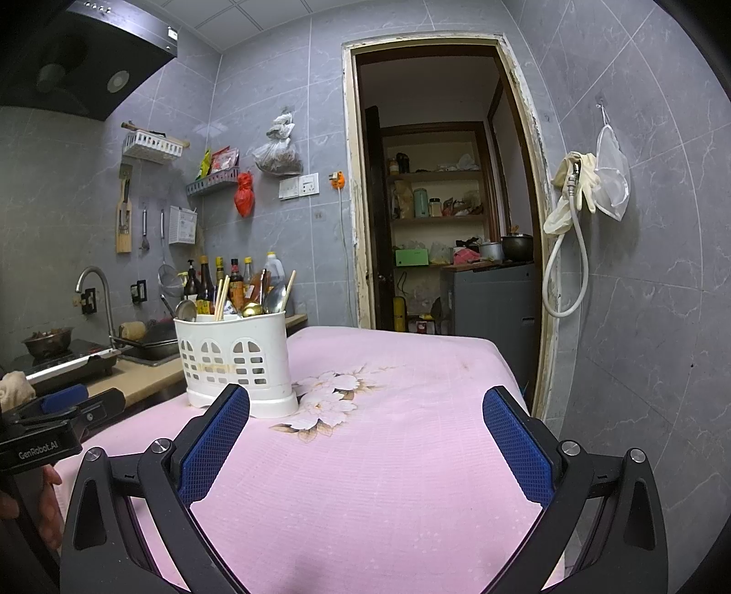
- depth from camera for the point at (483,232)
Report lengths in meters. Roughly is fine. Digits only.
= 2.11
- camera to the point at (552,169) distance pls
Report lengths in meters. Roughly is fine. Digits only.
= 0.78
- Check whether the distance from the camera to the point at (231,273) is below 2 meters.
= Yes
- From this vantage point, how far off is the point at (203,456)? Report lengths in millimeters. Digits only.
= 68
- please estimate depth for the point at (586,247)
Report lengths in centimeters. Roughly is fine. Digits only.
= 74
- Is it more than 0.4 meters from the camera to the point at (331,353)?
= Yes
